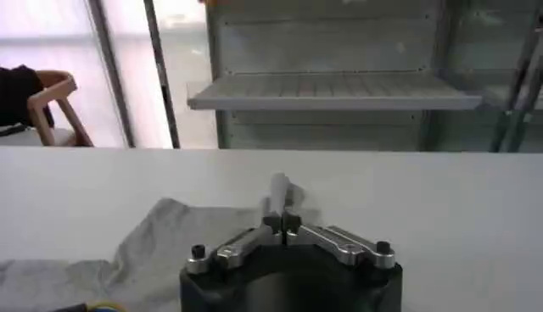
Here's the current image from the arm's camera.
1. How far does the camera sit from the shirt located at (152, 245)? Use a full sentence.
In camera coordinates, the shirt located at (152, 245) has a depth of 0.226m.
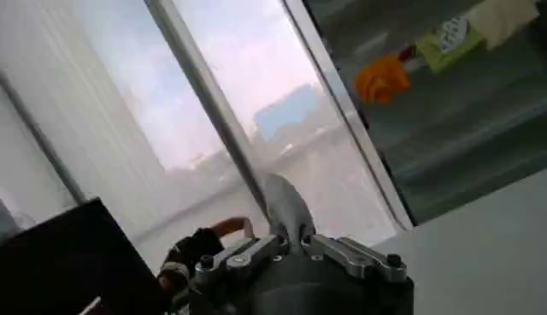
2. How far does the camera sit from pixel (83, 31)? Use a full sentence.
In camera coordinates, pixel (83, 31) has a depth of 1.838m.
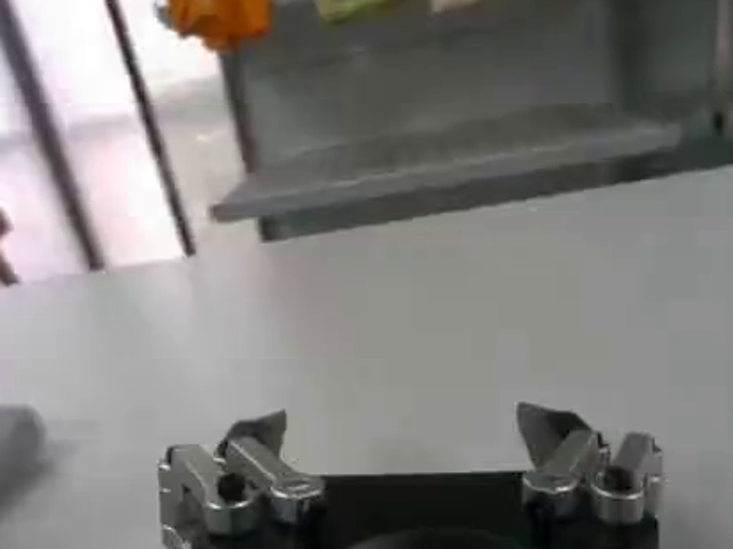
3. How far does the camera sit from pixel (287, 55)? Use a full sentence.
In camera coordinates, pixel (287, 55) has a depth of 1.415m.
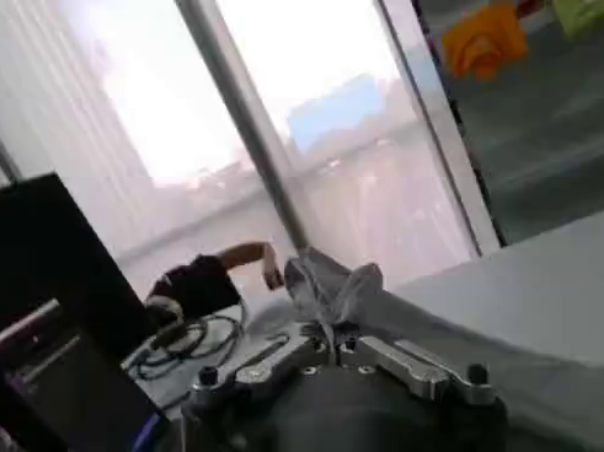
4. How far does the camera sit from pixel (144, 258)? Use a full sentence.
In camera coordinates, pixel (144, 258) has a depth of 2.092m.
